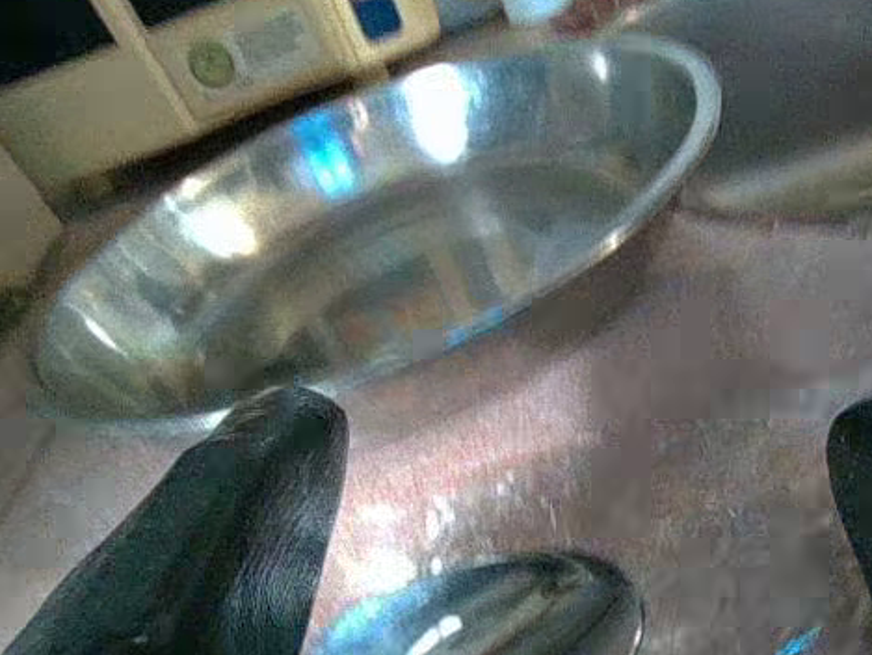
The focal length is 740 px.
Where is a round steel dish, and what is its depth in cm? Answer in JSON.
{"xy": [380, 229], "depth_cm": 23.6}
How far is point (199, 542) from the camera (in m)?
0.064
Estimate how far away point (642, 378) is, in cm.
15.7
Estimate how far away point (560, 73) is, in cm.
22.3
